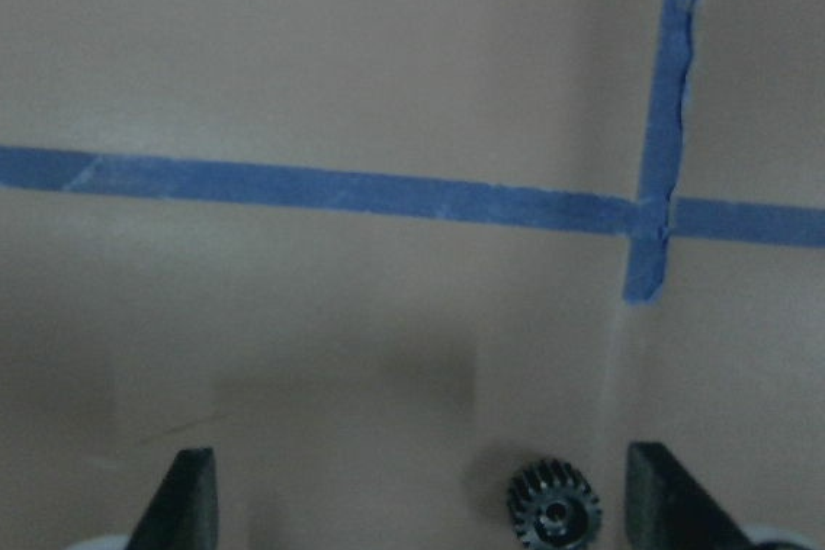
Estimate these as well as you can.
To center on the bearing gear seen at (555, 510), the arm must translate right.
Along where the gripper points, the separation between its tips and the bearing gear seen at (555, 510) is 0.01 m.
